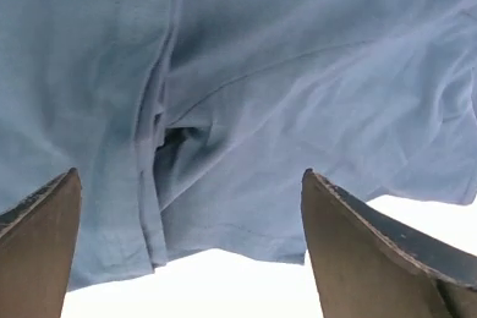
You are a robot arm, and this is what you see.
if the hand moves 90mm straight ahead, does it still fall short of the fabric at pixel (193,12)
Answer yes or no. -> No
